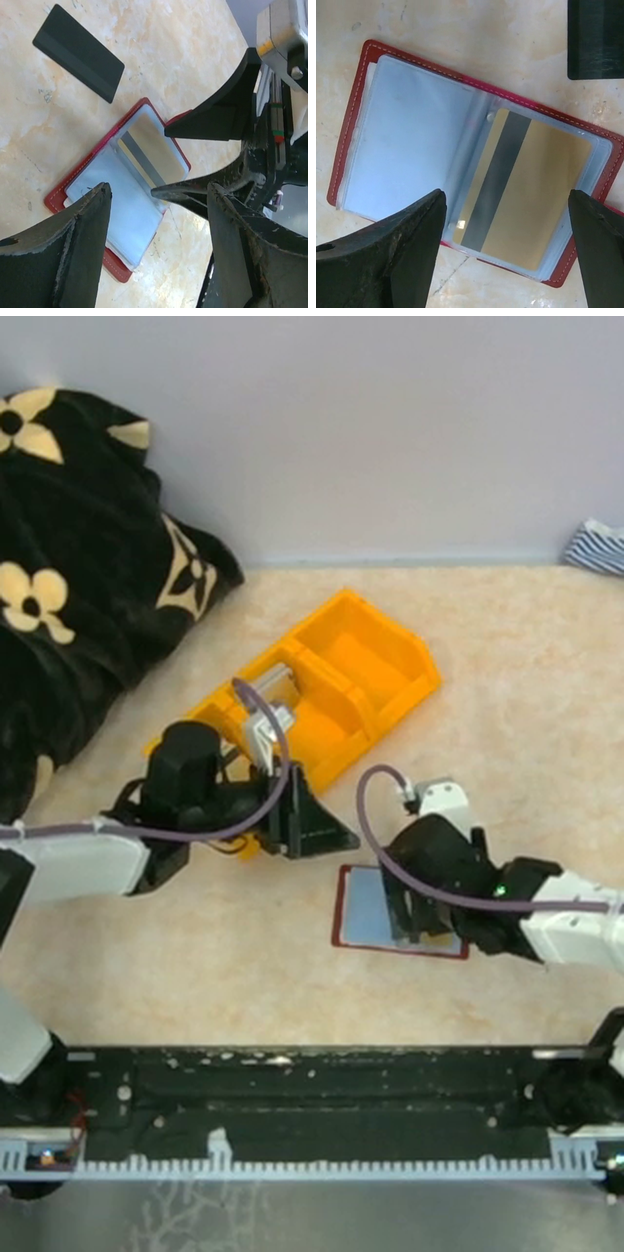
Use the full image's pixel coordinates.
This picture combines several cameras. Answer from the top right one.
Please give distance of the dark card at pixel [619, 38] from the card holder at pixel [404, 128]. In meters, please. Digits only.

0.128

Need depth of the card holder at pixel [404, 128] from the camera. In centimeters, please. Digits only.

16.4

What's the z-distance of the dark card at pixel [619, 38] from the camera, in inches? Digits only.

5.4

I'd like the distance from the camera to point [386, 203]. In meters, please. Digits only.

0.174

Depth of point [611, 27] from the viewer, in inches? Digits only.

5.4

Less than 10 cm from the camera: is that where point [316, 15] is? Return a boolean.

false

